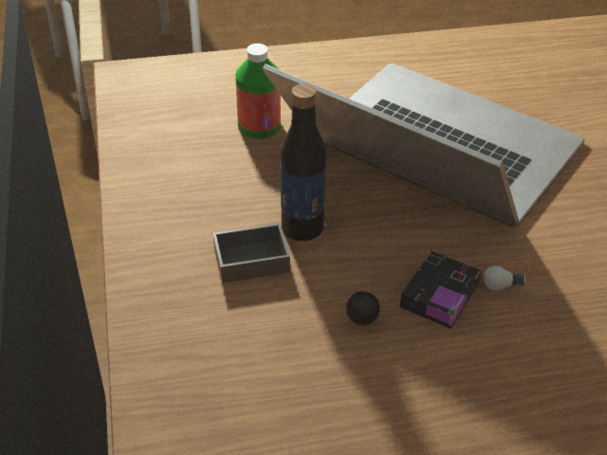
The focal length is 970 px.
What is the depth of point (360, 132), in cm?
133.3
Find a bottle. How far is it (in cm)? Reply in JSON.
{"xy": [303, 170], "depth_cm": 125.4}
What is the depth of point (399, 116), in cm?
152.9
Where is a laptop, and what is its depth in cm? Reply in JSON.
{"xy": [438, 157], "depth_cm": 125.2}
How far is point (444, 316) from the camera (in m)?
1.22
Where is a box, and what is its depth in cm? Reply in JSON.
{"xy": [440, 289], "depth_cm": 123.9}
